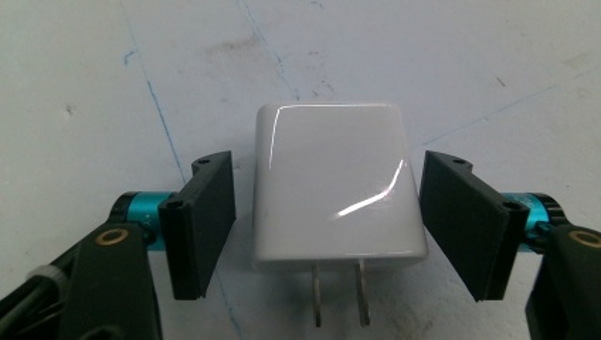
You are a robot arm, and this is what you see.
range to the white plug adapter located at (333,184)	77 mm.
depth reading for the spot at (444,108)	134 mm.
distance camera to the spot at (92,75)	134 mm.
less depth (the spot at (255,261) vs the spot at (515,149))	The spot at (255,261).
